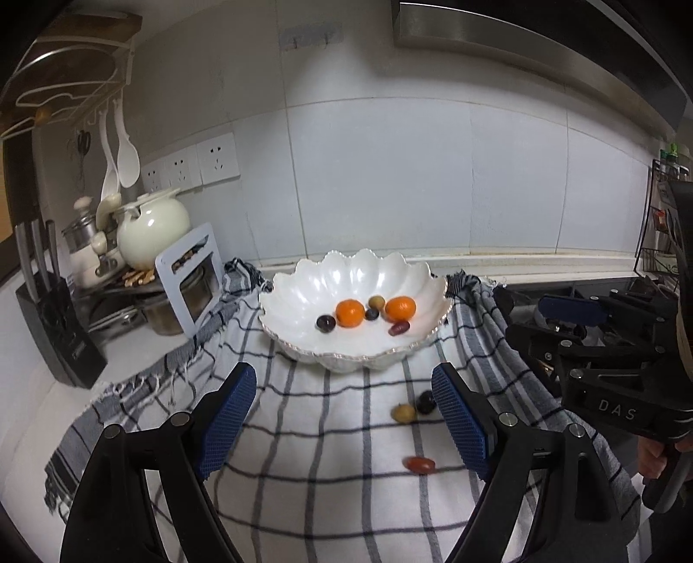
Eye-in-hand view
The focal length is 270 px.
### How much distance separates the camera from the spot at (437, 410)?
27.4cm

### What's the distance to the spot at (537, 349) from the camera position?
12.3cm

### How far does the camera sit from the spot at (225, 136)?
40.4cm

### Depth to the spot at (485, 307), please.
36.9cm

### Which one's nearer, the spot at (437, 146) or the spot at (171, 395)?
The spot at (171, 395)

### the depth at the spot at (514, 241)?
49.3cm

